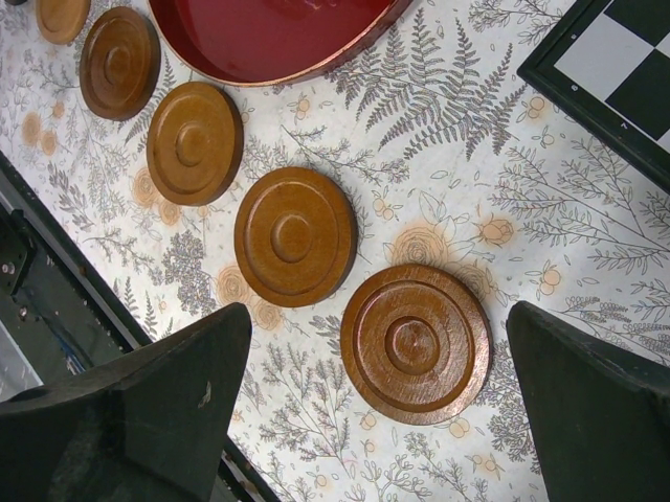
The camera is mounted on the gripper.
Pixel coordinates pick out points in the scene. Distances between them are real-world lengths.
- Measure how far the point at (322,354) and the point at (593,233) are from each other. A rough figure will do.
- ~211 mm
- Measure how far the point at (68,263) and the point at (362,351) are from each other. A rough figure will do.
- ~388 mm
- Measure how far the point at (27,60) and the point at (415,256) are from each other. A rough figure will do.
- ~540 mm
